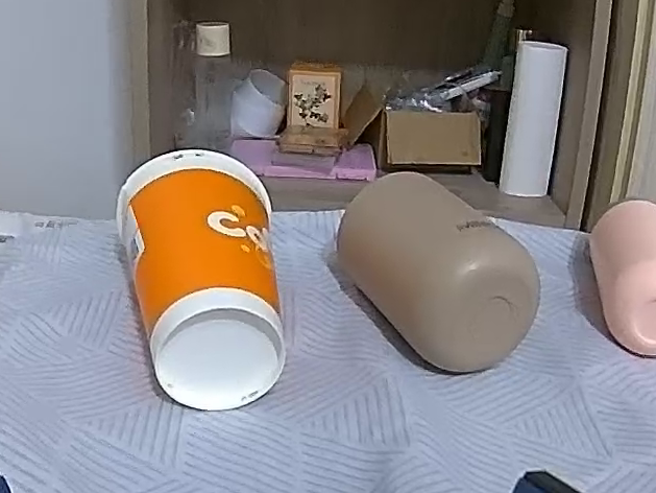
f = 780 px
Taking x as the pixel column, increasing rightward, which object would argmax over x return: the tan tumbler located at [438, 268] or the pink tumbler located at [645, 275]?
The pink tumbler
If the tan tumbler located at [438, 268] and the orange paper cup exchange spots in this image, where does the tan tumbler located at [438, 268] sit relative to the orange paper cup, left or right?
Left
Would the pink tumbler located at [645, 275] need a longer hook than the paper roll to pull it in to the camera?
No
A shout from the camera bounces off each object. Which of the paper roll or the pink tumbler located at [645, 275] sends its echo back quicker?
The pink tumbler
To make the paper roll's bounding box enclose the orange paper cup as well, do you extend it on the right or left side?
Left
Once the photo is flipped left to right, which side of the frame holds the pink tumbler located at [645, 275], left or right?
Left
